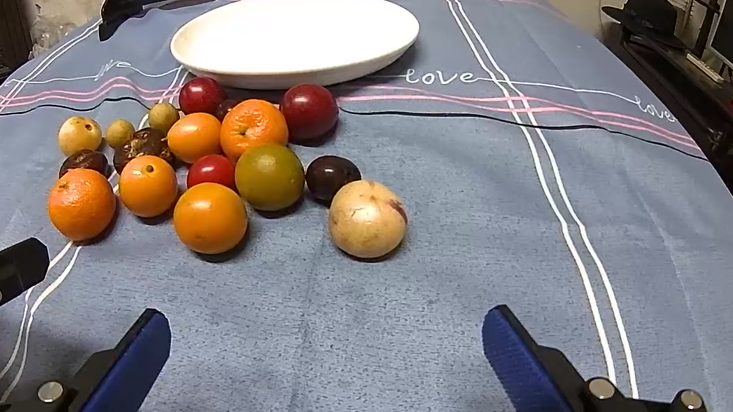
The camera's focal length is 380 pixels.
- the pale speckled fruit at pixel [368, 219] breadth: 1.6 in
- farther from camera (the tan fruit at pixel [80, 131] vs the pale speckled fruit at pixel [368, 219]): the tan fruit
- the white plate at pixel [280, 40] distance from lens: 15.1 in
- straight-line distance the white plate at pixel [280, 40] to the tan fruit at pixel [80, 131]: 9.2 in
